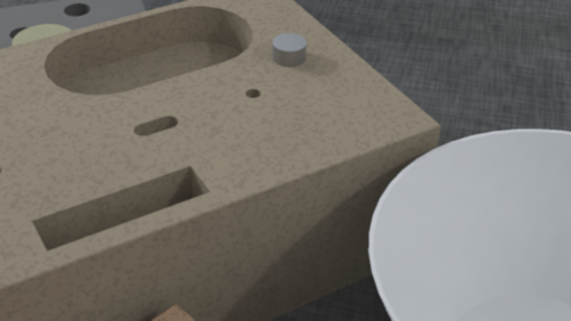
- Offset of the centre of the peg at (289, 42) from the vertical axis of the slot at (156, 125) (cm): 7.5 centimeters
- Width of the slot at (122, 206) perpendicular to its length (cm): 1.7 centimeters
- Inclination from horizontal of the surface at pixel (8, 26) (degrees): 1 degree
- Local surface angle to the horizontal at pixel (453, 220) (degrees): 61 degrees
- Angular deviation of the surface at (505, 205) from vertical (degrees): 29 degrees
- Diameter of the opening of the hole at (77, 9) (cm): 1.6 centimeters
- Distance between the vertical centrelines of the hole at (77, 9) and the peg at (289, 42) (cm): 18.1 centimeters
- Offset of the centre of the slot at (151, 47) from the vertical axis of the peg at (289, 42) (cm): 6.4 centimeters
